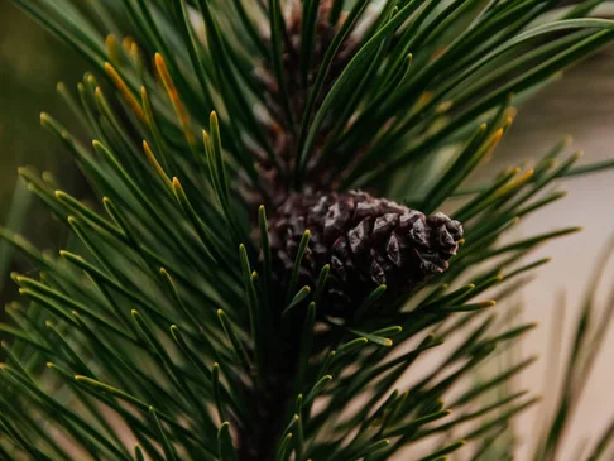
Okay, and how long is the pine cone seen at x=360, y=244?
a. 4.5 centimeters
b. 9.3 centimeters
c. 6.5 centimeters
a

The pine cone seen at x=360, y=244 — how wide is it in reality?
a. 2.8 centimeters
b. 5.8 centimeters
a

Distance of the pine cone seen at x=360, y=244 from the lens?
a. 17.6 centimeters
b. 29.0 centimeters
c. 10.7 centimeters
b

